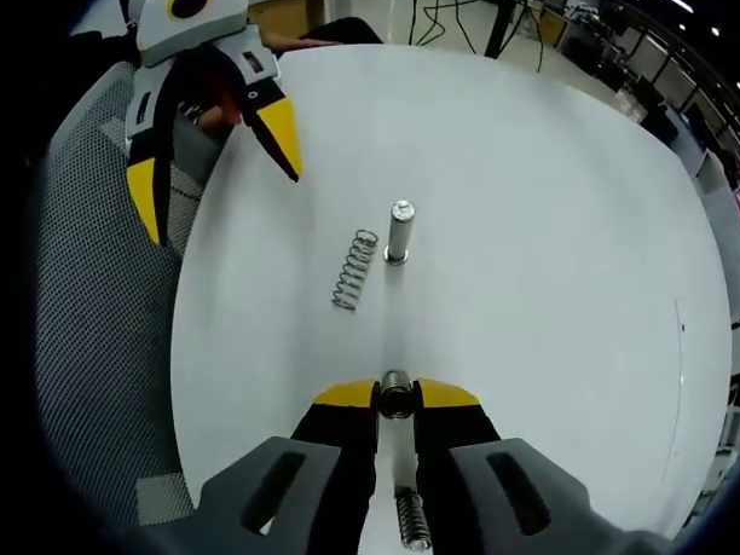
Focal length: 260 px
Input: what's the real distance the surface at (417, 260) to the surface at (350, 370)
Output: 86 mm
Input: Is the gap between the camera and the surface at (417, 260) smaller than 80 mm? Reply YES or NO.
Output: NO
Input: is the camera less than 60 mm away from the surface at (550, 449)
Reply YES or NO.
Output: NO
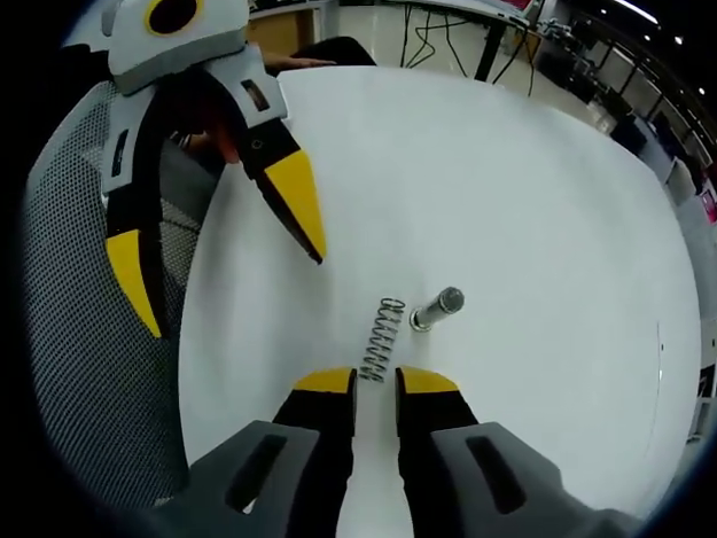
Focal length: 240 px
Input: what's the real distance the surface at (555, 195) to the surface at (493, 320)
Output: 179 mm
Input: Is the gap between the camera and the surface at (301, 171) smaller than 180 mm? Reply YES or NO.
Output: YES
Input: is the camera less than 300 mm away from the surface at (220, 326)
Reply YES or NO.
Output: YES
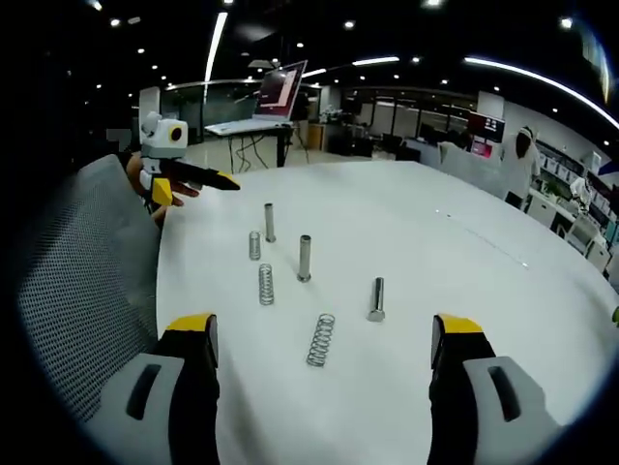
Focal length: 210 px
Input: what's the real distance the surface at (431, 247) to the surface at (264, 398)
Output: 324 mm
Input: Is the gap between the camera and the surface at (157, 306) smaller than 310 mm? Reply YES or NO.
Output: YES
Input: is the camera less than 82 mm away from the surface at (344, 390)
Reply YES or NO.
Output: NO
